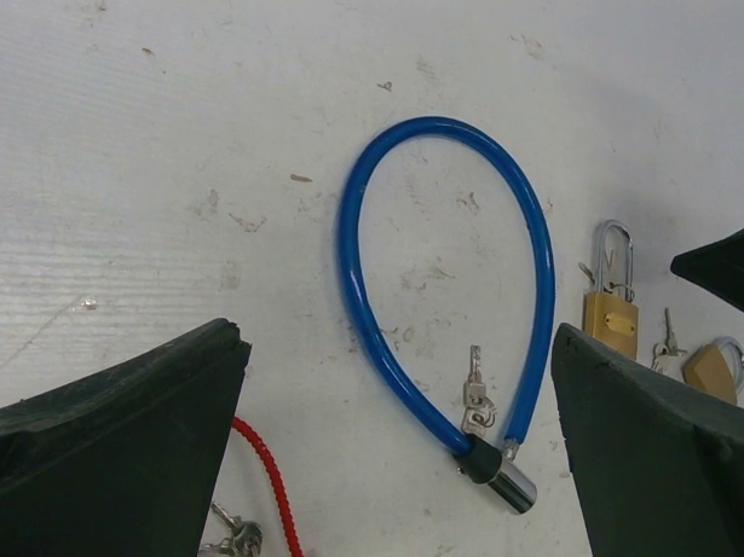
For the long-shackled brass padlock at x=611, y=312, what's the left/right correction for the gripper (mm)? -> 162 right
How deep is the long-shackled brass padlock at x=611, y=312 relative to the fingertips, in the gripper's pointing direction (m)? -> 0.16
